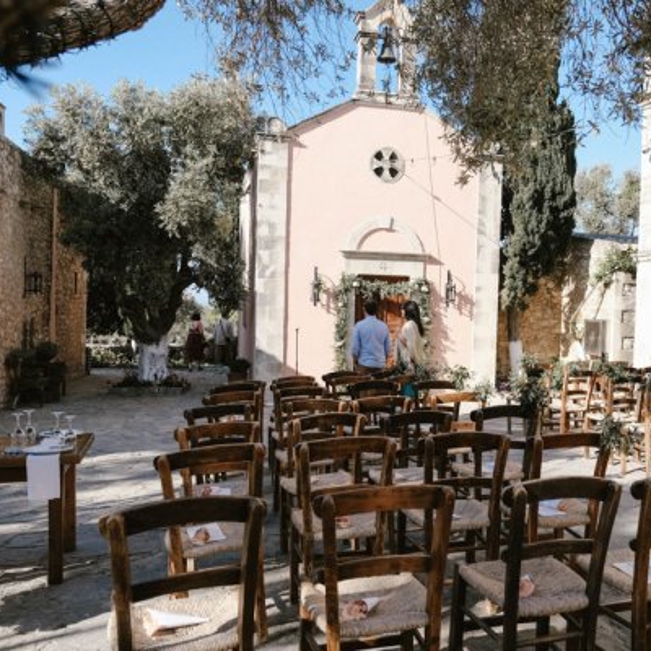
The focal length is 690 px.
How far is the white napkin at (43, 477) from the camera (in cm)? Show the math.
Endpoints: (43, 454), (43, 501)
Real size ≈ 25.1 cm
Size in the image = 501 - 454 = 47 px
Depth = focal length × real size / size in the image = 690 × 25.1 / 47 = 368.5 cm
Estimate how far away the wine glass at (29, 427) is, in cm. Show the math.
Endpoints: (28, 408), (31, 445)
Real size ≈ 21.8 cm
Size in the image = √((31 - 28)² + (445 - 408)²) = 37 px
Depth = focal length × real size / size in the image = 690 × 21.8 / 37 = 406.5 cm
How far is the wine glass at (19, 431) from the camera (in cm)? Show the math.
Endpoints: (18, 410), (18, 448)
Real size ≈ 21.8 cm
Size in the image = 448 - 410 = 38 px
Depth = focal length × real size / size in the image = 690 × 21.8 / 38 = 395.8 cm
